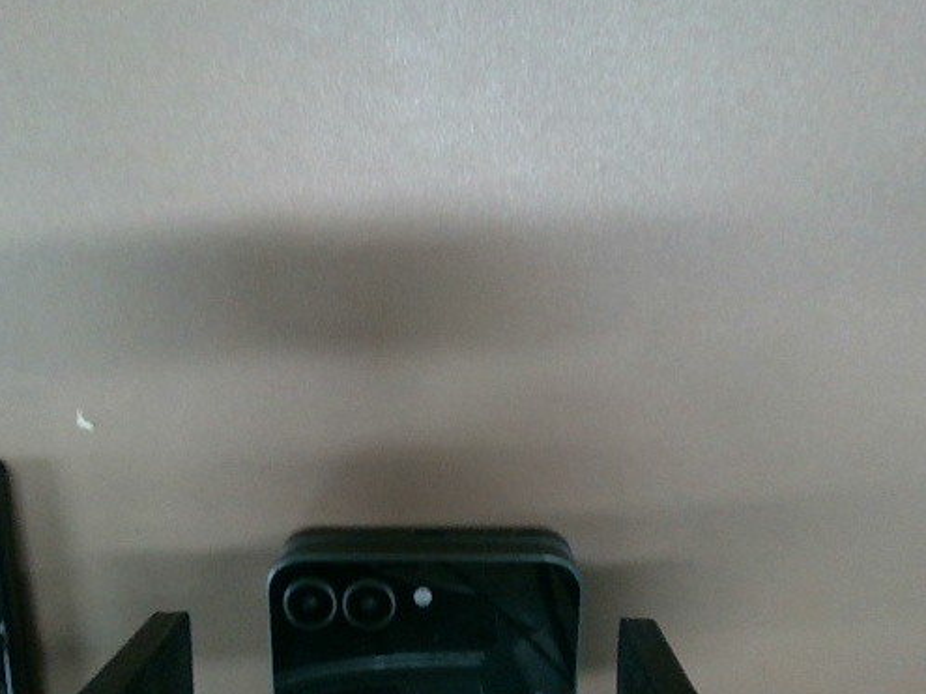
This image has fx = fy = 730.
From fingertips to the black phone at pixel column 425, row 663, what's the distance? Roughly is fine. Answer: It's 1 centimeter.
